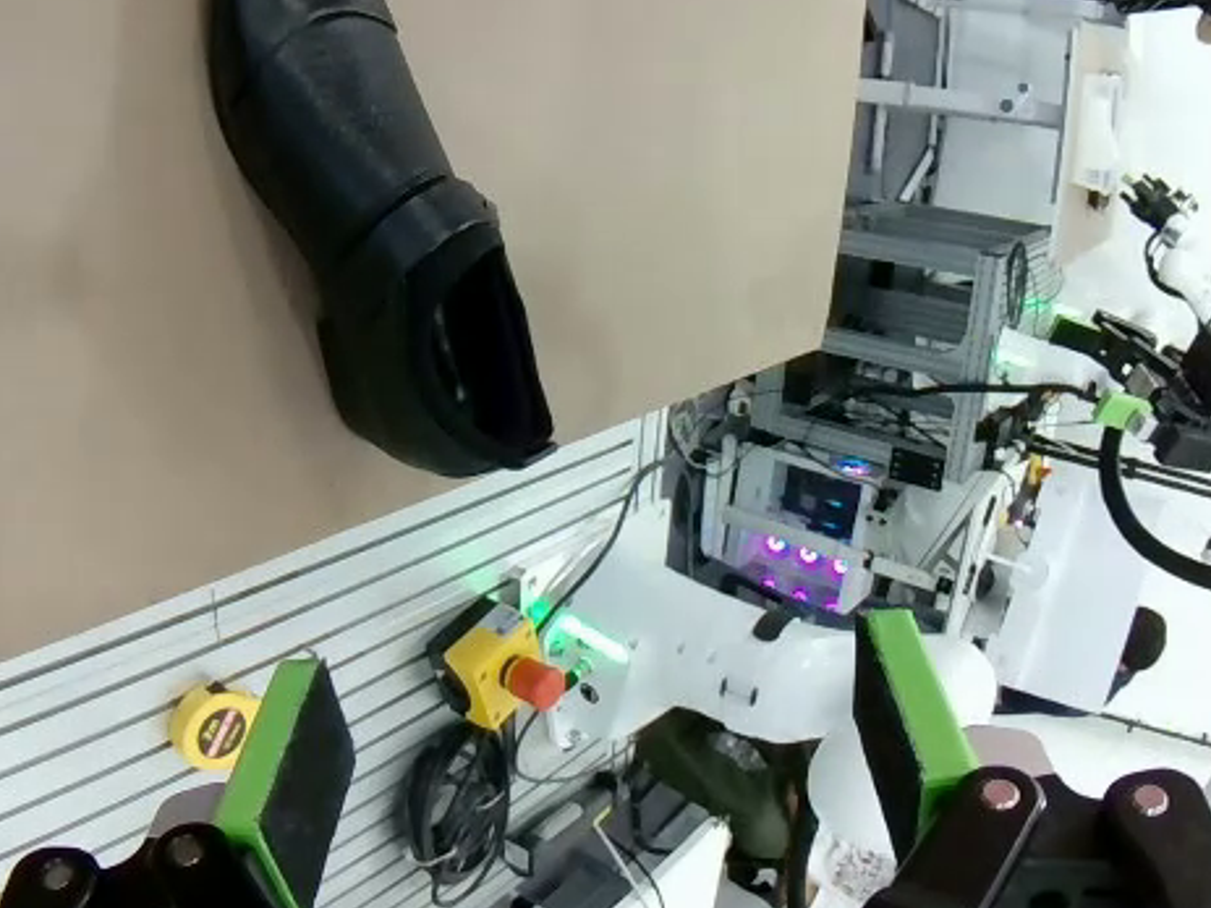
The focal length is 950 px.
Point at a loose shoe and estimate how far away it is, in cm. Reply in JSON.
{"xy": [370, 181], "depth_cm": 35.3}
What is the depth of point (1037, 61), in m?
3.368
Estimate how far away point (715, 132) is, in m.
0.669
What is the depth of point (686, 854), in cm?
109.3
